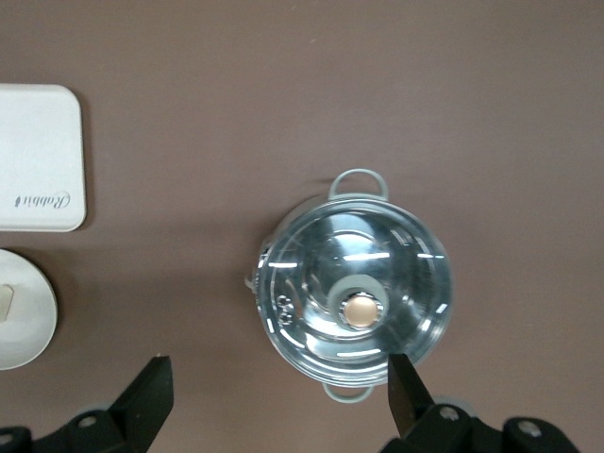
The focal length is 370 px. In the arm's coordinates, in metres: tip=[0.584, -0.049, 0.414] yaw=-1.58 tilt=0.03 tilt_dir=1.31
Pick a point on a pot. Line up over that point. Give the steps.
Pot: pixel (351, 283)
Where the gripper would land: (300, 242)
Gap right in the image ≈ 0.060 m
Gap up in the image ≈ -0.032 m
Image right, in the arm's axes = (cos(yaw), sin(yaw)) = (cos(-1.58), sin(-1.58)) = (-0.009, -1.000)
Image up, in the arm's axes = (-sin(yaw), cos(yaw)) = (1.000, -0.009)
Move = gap right × image right + gap up × image up = 0.060 × (-0.009, -1.000) + (-0.032) × (1.000, -0.009) = (-0.033, -0.060) m
New position = tip + move = (0.584, -0.049) + (-0.033, -0.060) = (0.551, -0.109) m
Length of the move = √((-0.033)² + (-0.060)²) = 0.068 m
Lined up to begin with (within 0.02 m)? 0.068 ≥ 0.02, so no
